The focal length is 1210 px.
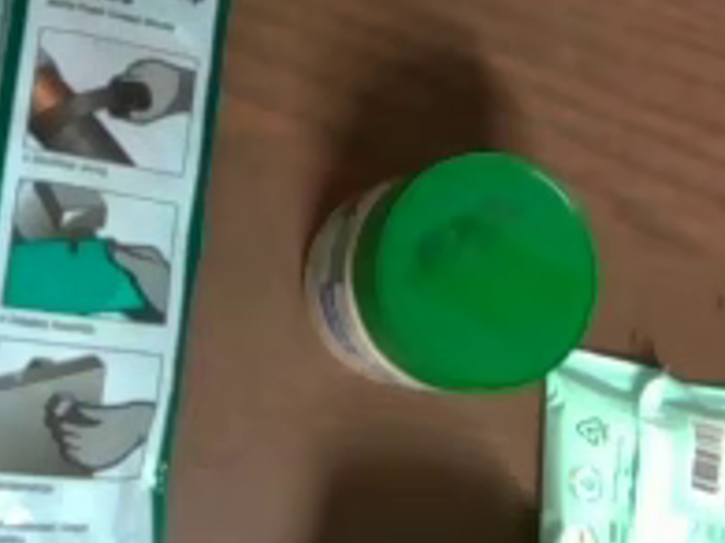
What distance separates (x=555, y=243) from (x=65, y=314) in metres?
0.148

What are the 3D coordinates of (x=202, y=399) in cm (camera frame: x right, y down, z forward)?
(-5.2, 4.1, 39.5)

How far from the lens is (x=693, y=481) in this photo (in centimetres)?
41.9

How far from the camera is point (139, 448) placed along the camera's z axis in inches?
14.75

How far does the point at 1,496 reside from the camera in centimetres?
35.8

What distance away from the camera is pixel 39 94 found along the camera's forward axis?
1.215ft

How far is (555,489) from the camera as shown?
1.347 feet

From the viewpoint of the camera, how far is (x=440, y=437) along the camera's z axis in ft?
1.367

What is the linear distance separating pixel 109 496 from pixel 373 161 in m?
0.141

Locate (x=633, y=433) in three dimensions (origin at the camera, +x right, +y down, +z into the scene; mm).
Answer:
(92, 54, 417)

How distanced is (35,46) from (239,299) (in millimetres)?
104

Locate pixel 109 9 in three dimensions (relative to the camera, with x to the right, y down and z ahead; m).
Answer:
(-0.081, -0.084, 0.381)

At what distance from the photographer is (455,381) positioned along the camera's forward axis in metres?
0.332

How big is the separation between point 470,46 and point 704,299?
0.416 ft

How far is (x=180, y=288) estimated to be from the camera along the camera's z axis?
0.385m

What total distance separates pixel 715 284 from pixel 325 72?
0.165m

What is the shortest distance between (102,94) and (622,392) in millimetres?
205

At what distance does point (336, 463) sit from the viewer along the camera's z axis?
40.6cm
